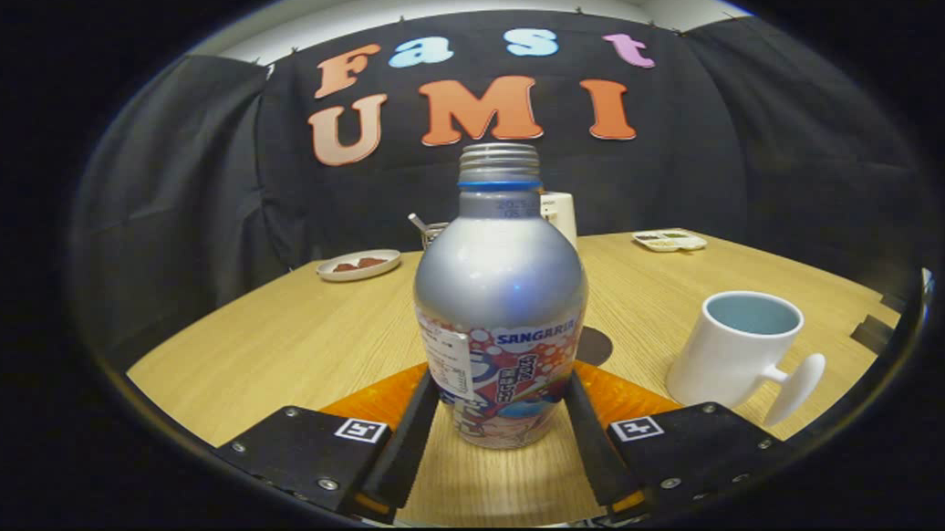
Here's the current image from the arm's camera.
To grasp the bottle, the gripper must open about 58 mm.
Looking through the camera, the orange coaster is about 95 mm away.
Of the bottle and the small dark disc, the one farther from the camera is the small dark disc.
